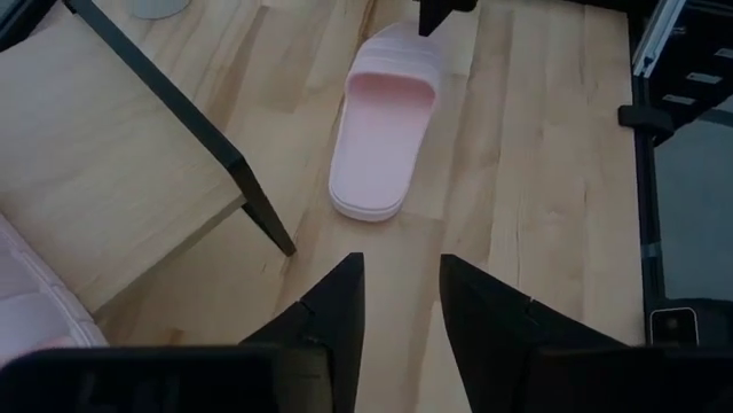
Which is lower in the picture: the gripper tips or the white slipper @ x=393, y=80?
the gripper tips
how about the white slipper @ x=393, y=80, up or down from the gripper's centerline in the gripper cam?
up
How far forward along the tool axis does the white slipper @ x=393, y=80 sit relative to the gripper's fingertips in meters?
0.291
